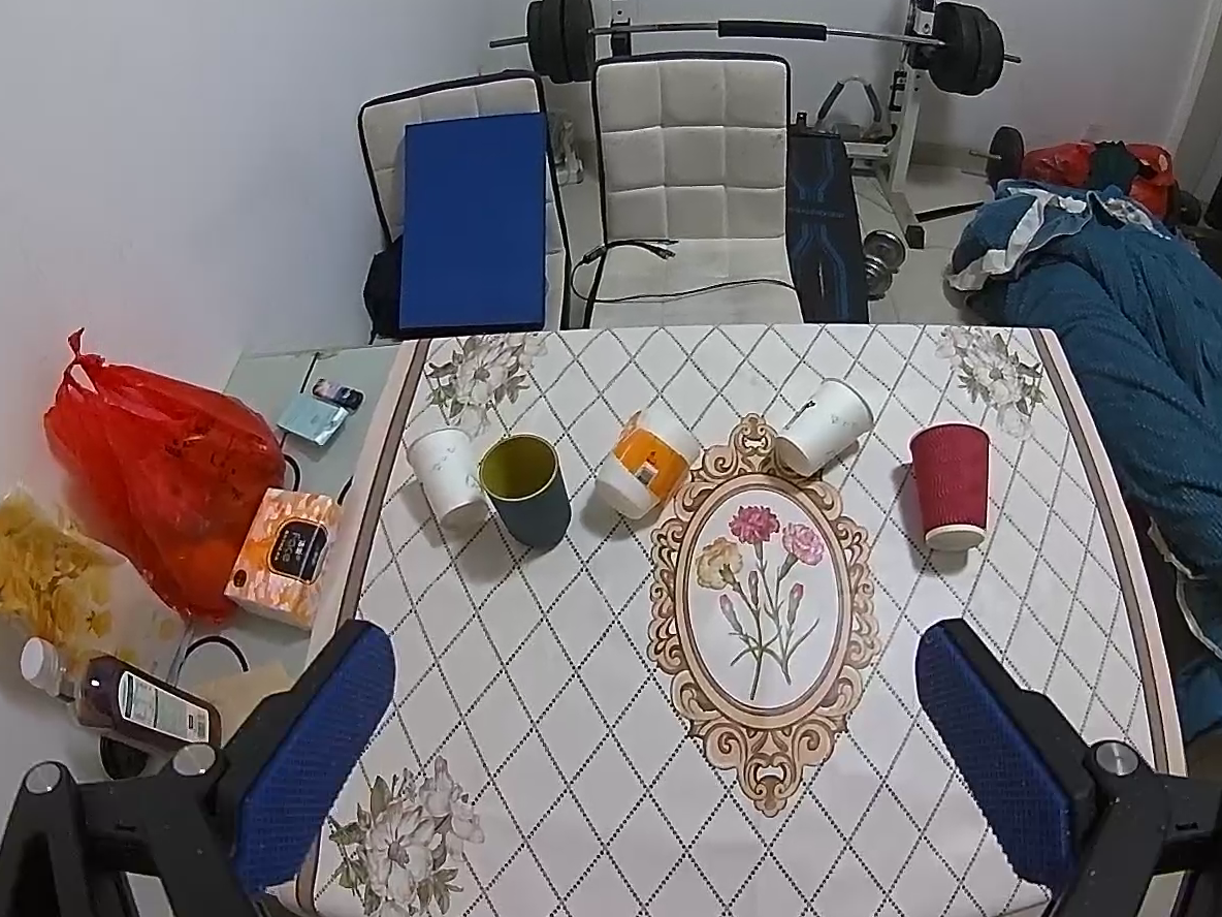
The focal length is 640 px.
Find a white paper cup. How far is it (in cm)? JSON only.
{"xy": [824, 425], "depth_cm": 60.8}
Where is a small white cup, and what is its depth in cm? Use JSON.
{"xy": [444, 472], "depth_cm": 59.4}
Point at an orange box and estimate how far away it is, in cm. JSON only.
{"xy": [284, 558], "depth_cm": 55.0}
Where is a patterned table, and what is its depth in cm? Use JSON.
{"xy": [547, 728], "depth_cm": 50.4}
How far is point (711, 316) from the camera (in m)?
1.204
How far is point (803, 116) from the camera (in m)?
2.135
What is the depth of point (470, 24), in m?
1.635
